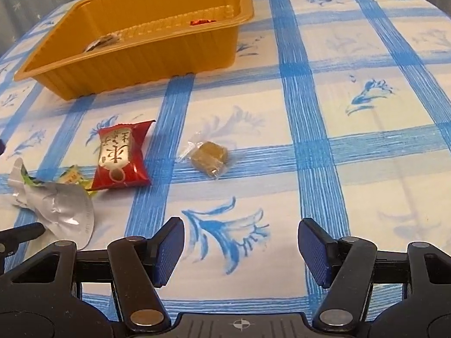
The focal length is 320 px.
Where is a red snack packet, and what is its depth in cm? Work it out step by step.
Location: (121, 160)
Edges: (119, 188), (123, 123)
Size in the image = √((123 − 119)² + (188 − 123)²) = 65 px
Actual size ≈ 4.8 cm
Distance = focal length × actual size ÷ size in the image = 320 × 4.8 ÷ 65 = 23.6 cm
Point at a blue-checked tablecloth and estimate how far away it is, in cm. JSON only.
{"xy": [393, 108], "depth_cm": 23.6}
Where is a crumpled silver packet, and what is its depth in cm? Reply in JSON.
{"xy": [61, 207], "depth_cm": 20.4}
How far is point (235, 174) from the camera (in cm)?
22.1
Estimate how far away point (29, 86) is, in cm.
40.1
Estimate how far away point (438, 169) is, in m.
0.188
